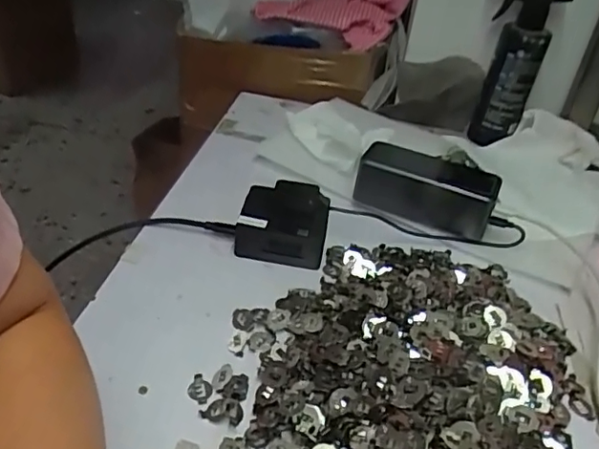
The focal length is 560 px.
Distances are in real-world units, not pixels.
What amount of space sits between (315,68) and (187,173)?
24.6 centimetres

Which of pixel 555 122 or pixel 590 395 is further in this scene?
pixel 555 122

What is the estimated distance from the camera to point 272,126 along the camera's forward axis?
68.8cm

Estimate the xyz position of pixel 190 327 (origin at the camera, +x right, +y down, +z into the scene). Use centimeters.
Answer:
(-8.3, 7.8, 42.1)

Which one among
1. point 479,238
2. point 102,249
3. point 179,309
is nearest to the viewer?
point 179,309

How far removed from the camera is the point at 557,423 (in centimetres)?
38.3

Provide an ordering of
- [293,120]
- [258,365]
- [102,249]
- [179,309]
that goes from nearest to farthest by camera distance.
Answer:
[258,365], [179,309], [293,120], [102,249]

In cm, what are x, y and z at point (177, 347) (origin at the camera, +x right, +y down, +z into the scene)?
(-8.9, 8.9, 40.4)

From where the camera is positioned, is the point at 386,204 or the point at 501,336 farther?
the point at 386,204

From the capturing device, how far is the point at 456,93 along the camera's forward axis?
29.13 inches

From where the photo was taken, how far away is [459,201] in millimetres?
521

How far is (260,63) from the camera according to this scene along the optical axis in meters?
0.808

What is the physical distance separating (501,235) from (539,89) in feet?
0.887

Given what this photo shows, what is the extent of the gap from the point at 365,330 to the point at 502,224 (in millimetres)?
202

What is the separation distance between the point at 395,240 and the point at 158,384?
0.253 meters

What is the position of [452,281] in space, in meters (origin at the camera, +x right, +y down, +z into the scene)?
(0.127, 0.047, 0.471)

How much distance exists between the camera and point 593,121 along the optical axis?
28.00 inches

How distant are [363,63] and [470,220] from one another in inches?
12.39

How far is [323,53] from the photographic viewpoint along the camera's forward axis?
76.1 cm

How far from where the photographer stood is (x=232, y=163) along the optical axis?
628 millimetres

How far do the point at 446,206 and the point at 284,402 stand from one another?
0.258 metres

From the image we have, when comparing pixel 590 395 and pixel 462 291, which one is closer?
pixel 590 395

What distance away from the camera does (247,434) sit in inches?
13.88
